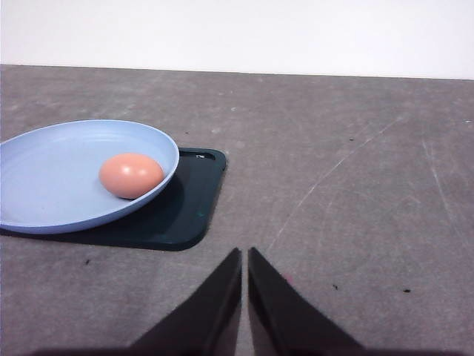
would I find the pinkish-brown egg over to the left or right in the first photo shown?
Left.
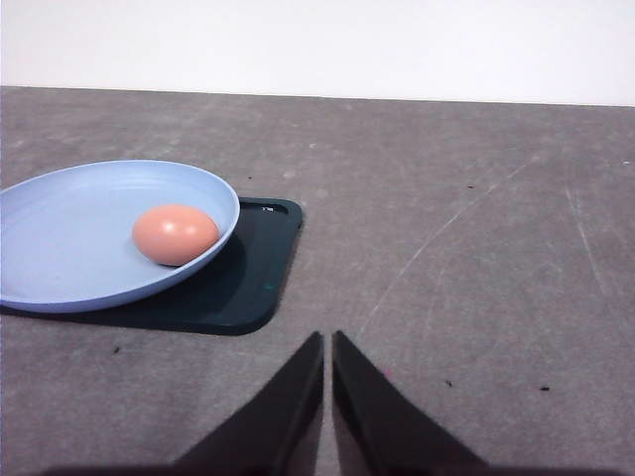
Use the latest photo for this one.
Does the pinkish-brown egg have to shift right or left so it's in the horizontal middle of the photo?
Right.
